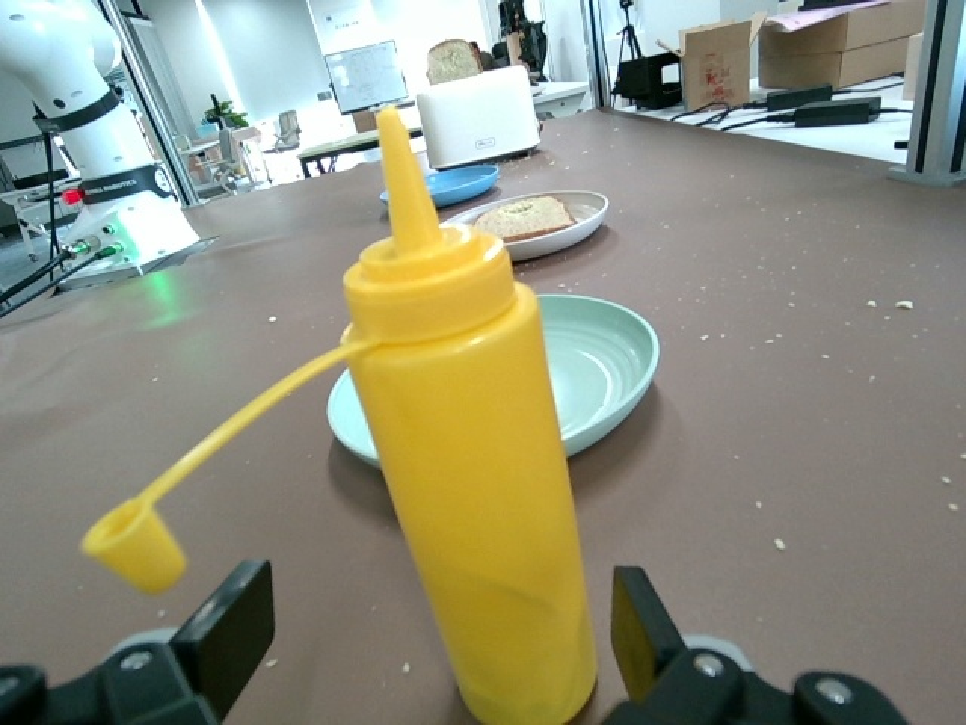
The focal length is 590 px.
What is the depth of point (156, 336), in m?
0.62
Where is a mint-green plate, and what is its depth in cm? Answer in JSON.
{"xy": [601, 346], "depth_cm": 37.7}
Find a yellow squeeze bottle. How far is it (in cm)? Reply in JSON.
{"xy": [455, 378], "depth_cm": 12.2}
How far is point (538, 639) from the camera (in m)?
0.16
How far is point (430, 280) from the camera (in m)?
0.12
